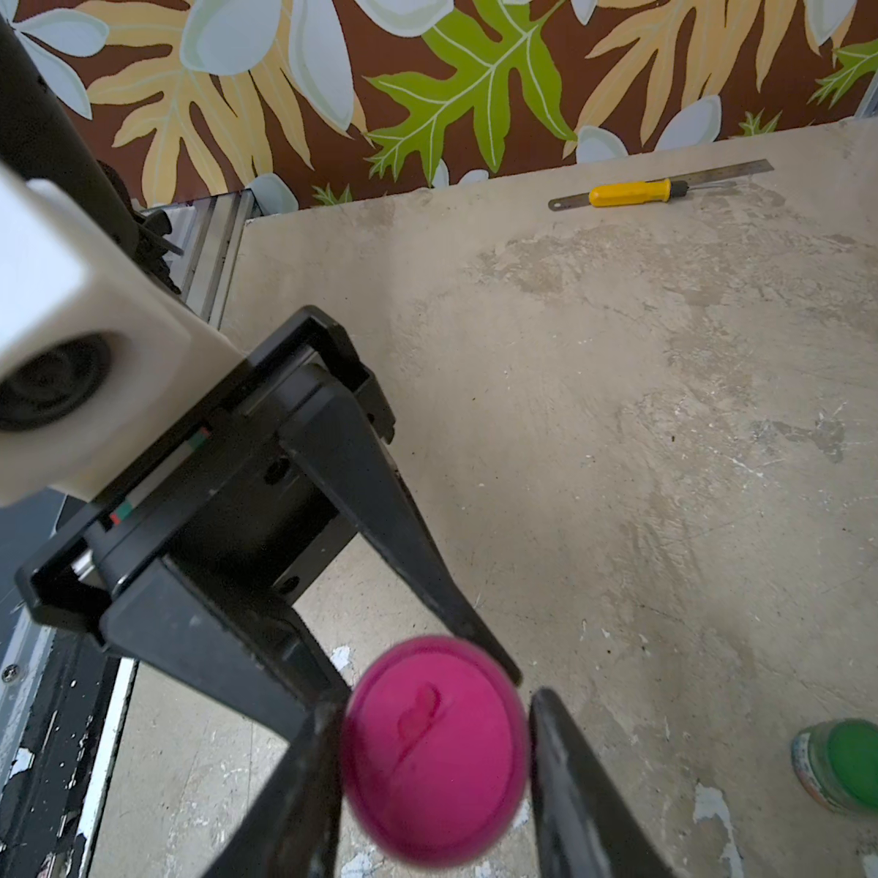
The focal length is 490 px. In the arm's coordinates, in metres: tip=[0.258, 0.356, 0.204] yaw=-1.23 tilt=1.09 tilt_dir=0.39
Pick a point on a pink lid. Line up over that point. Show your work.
Pink lid: pixel (434, 751)
Where the gripper would land: (437, 719)
Offset right in the image ≈ 0.001 m
Offset up in the image ≈ -0.007 m
Image right, in the arm's axes = (cos(yaw), sin(yaw)) = (cos(-1.23), sin(-1.23)) = (0.334, -0.942)
Image up, in the arm's axes = (-sin(yaw), cos(yaw)) = (0.942, 0.334)
Move = offset right × image right + offset up × image up = 0.001 × (0.334, -0.942) + (-0.007) × (0.942, 0.334) = (-0.006, -0.003) m
Target = tip + move = (0.258, 0.356) + (-0.006, -0.003) = (0.252, 0.353) m
Distance to move = √((-0.006)² + (-0.003)²) = 0.007 m
Lined up already (within 0.02 m)? 0.007 < 0.02, so yes
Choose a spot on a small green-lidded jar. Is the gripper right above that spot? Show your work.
Small green-lidded jar: pixel (854, 766)
Where the gripper would land: (437, 719)
Offset right in the image ≈ 0.165 m
Offset up in the image ≈ 0.005 m, after correcting for the viewing angle (in raw pixels, the point is below the landing spot)
Image right, in the arm's axes = (cos(yaw), sin(yaw)) = (cos(-1.23), sin(-1.23)) = (0.334, -0.942)
Image up, in the arm's axes = (-sin(yaw), cos(yaw)) = (0.942, 0.334)
Move = offset right × image right + offset up × image up = 0.165 × (0.334, -0.942) + 0.005 × (0.942, 0.334) = (0.060, -0.154) m
Target = tip + move = (0.258, 0.356) + (0.060, -0.154) = (0.318, 0.202) m
Distance to move = √(0.060² + (-0.154)²) = 0.165 m
Lined up (within 0.02 m)? 0.165 ≥ 0.02, so no
